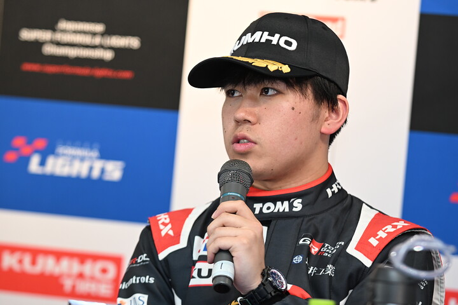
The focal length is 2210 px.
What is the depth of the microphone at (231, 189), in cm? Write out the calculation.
Edge pixels: (235, 159), (227, 292)
Actual size across the view ≈ 18.4 cm
Size in the image = √((235 - 227)² + (292 - 159)²) = 133 px
Depth = focal length · actual size / size in the image = 2210 · 18.4 / 133 = 305.7 cm
